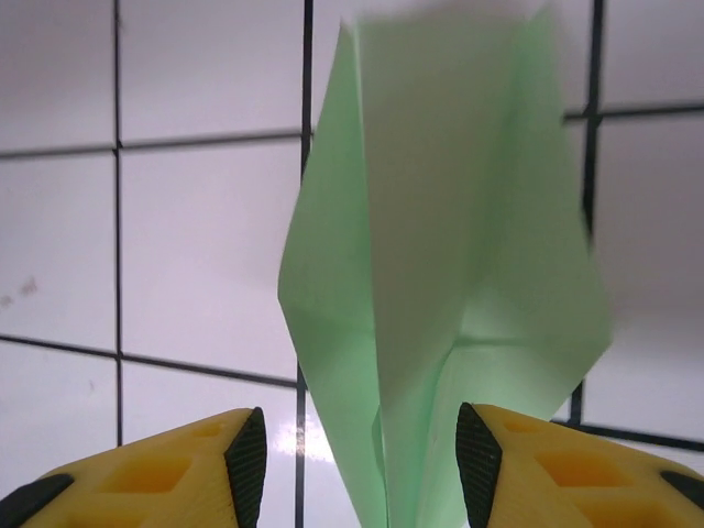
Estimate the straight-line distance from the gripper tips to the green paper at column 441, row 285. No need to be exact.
The gap is 8cm.
